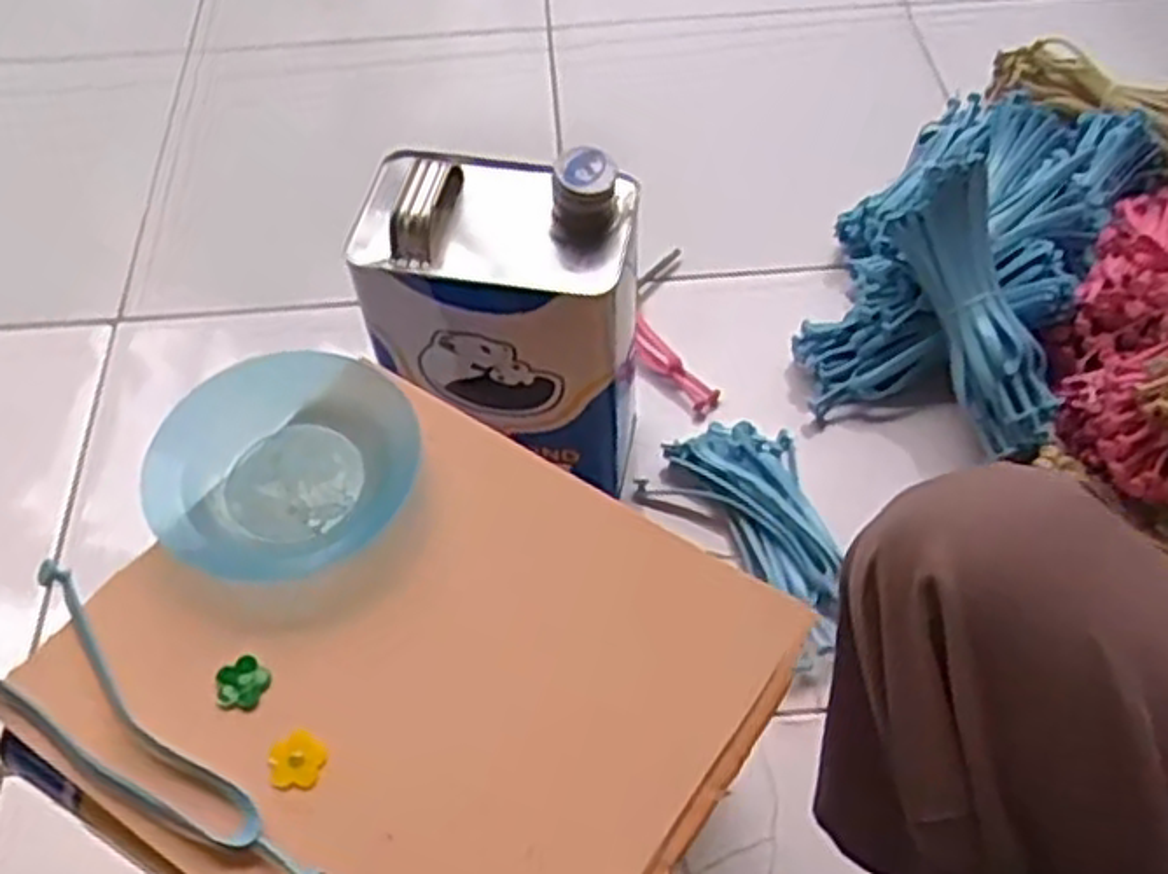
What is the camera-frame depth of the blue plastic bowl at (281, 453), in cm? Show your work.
Opposite edges: (143, 466), (421, 466)
True size across the view ≈ 13.6 cm
Size in pixels = 421 − 143 = 278 px
Focal length ≈ 1060 px
Depth = focal length × true size / size in pixels = 1060 × 13.6 / 278 = 51.9 cm
